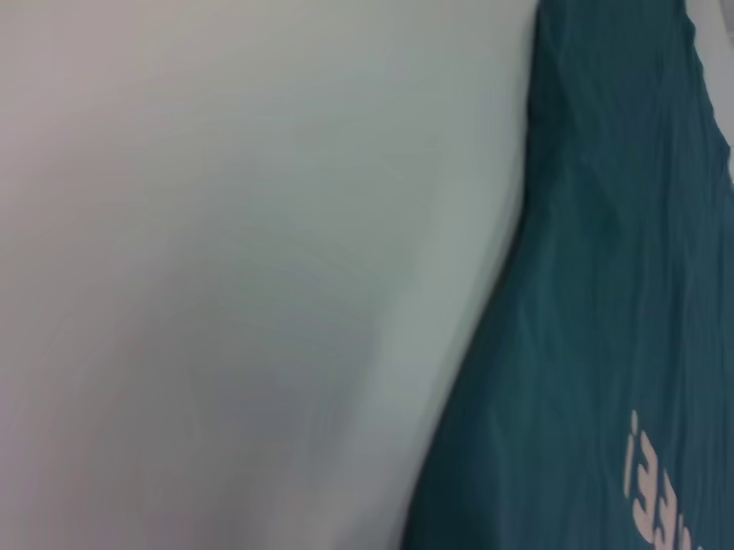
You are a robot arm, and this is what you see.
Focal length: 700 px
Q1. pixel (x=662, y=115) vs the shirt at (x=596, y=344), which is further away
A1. Pixel (x=662, y=115).

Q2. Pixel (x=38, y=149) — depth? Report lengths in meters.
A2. 0.118 meters.

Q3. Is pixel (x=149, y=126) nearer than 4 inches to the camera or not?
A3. Nope.

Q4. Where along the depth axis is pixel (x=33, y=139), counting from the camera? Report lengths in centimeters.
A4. 11.7 centimeters.

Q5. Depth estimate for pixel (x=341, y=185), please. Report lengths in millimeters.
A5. 188 millimeters.

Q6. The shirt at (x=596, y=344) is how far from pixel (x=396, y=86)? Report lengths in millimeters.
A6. 176 millimeters.

